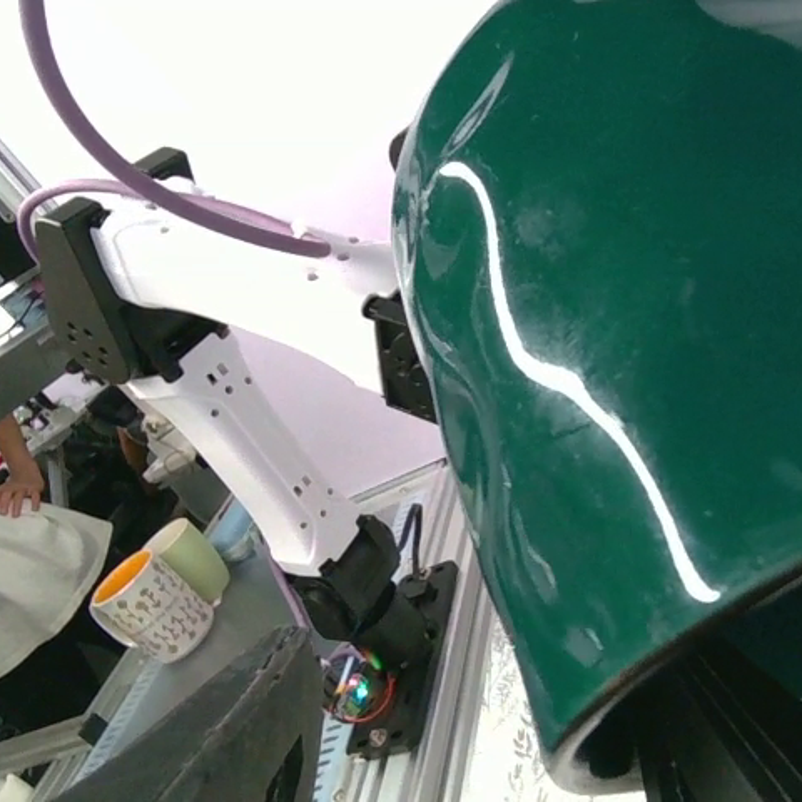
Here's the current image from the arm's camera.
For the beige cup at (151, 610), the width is 0.14 m.
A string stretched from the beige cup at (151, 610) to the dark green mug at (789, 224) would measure 0.94 m.
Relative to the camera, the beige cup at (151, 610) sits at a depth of 0.86 m.
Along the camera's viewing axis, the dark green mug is 0.05 m out.
